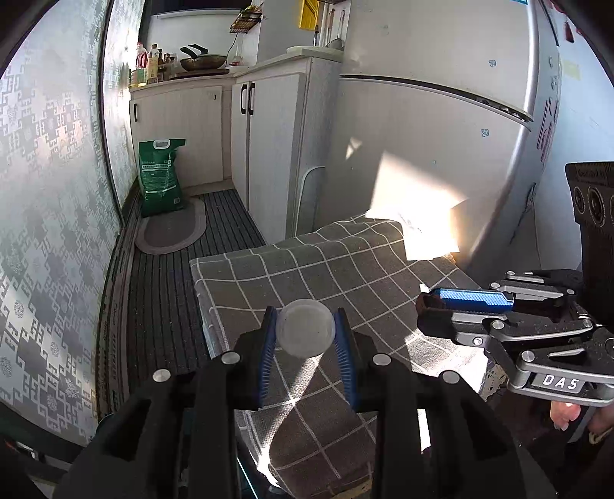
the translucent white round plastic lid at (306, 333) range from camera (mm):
112
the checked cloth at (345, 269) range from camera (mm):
254
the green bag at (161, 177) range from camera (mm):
1037
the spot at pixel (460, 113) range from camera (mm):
214
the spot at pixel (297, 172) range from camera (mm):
575
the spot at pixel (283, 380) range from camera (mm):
141
